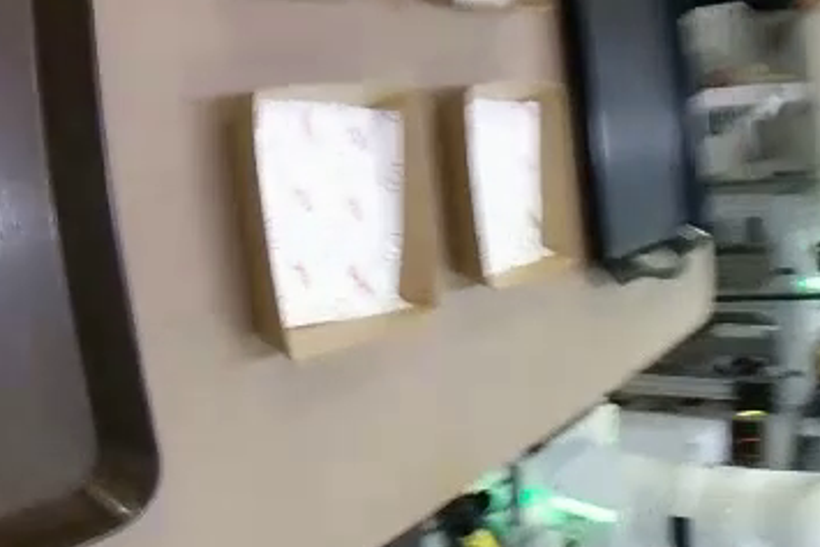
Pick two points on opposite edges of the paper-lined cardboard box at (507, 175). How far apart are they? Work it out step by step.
Physical span ≈ 15.6 cm
Edge pixels: (498, 83), (519, 283)
Span in pixels = √((519 − 498)² + (283 − 83)²) = 201 px
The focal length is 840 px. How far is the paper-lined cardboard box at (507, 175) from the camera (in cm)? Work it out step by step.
Depth = focal length × physical span ÷ span in pixels = 840 × 15.6 ÷ 201 = 65.2 cm
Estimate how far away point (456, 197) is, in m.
0.59
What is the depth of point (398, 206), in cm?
53.7
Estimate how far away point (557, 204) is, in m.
0.72
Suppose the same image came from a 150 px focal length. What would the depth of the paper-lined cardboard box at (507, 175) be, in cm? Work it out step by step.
Depth = focal length × physical span ÷ span in pixels = 150 × 15.6 ÷ 201 = 11.6 cm
